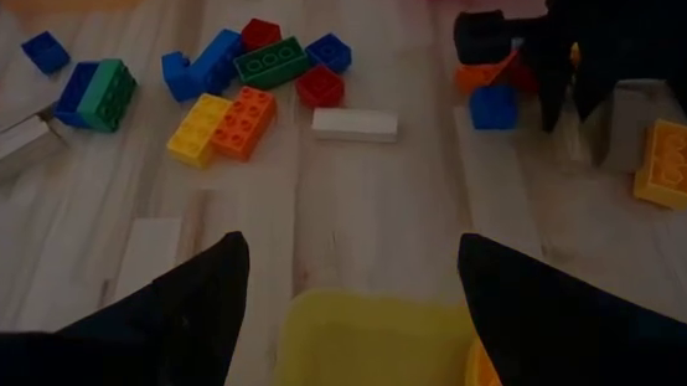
In image terms, the vertical direction the studded yellow brick at pixel x=190, y=147 must move to reach the green brick at pixel x=273, y=65 is up.
Vertical direction of the studded yellow brick at pixel x=190, y=147 from the small blue brick at pixel x=327, y=51 in the frame: down
Horizontal move in the image needed to bring the small blue brick at pixel x=327, y=51 to the studded yellow brick at pixel x=190, y=147: left.
Side of the gripper the green brick at pixel x=273, y=65 is on (as seen in the image): left
